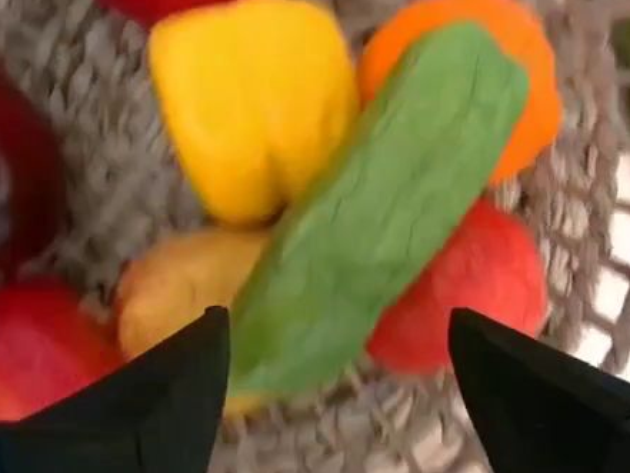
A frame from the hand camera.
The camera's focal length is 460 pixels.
gripper lateral delta to the yellow pepper: 0.027 m to the left
the green cucumber located at [360, 235] alignment move from the tool axis: 0.006 m to the right, 0.012 m up
end effector tip to the wicker basket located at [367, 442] distance: 0.153 m
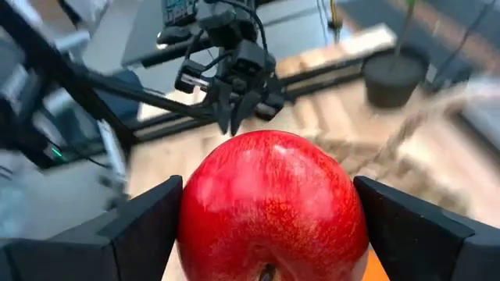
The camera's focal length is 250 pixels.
end effector tip to the apple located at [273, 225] distance: 0.033 m
